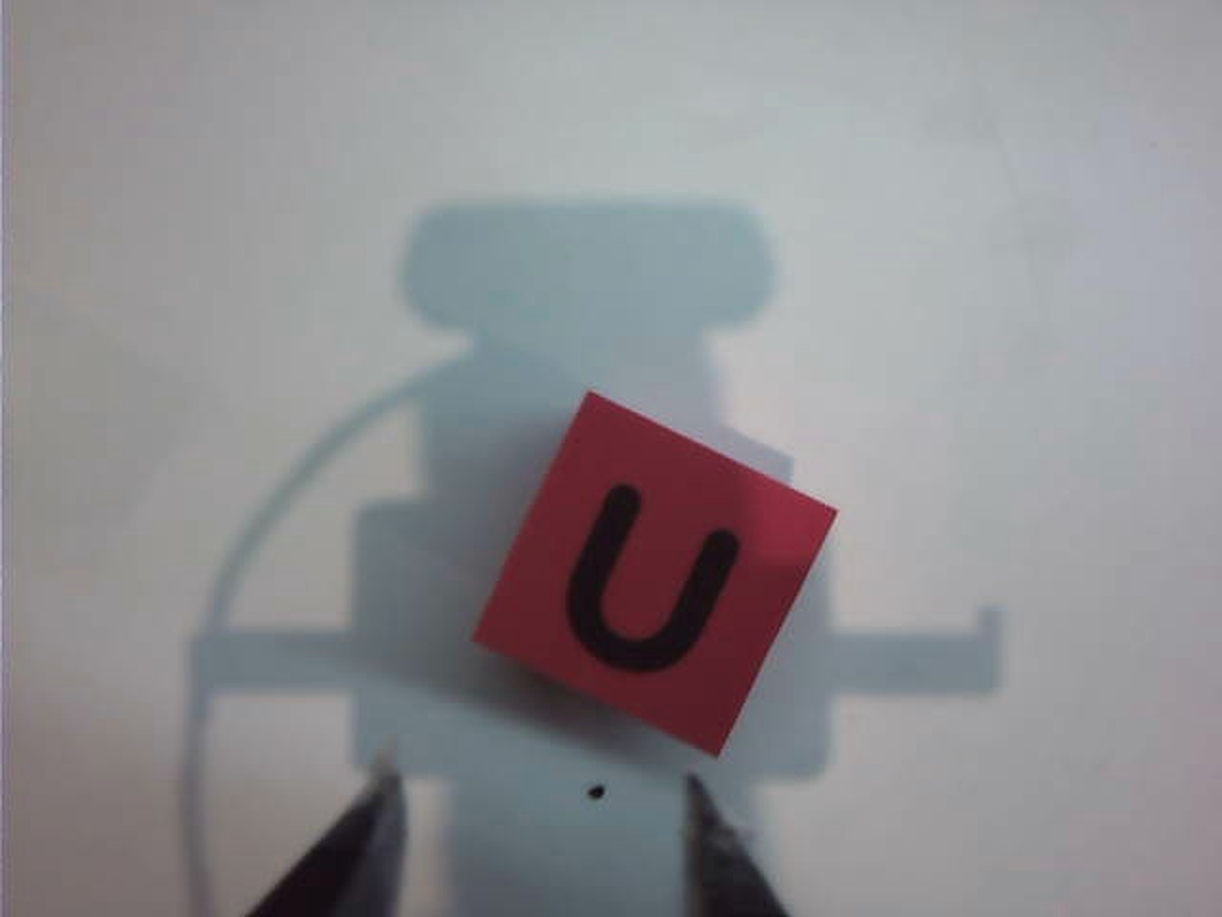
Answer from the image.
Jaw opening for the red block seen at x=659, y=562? It measures about 4.9 centimeters.
